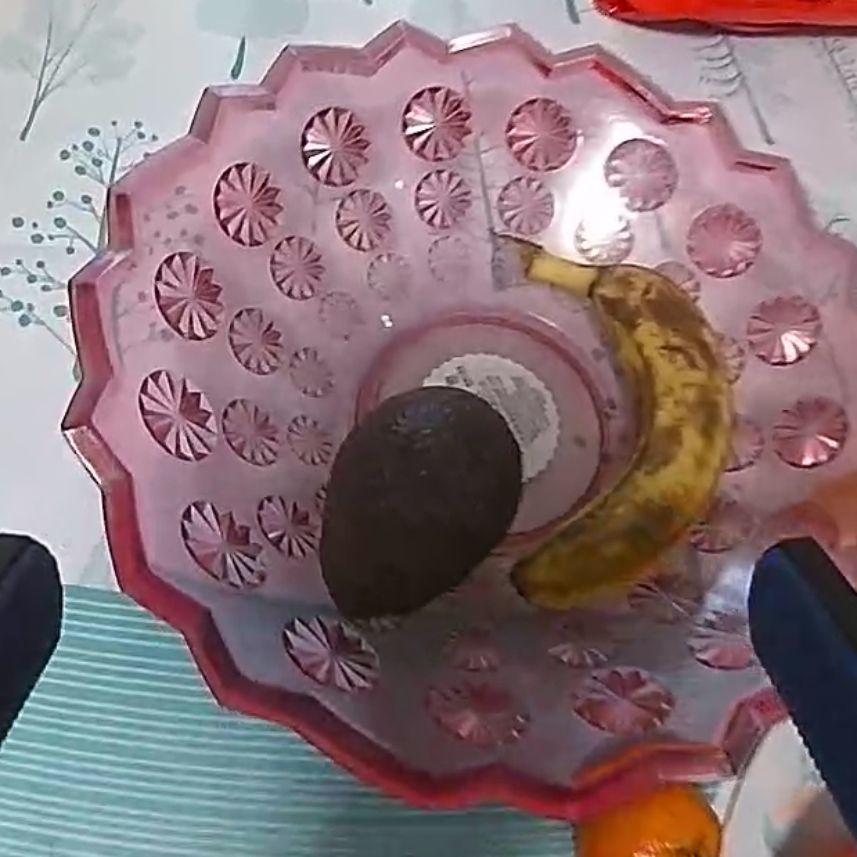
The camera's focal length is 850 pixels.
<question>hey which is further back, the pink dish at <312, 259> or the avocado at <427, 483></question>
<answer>the pink dish</answer>
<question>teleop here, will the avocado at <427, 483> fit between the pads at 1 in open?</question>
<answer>no</answer>
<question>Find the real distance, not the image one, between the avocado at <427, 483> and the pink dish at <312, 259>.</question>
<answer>0.112 m</answer>
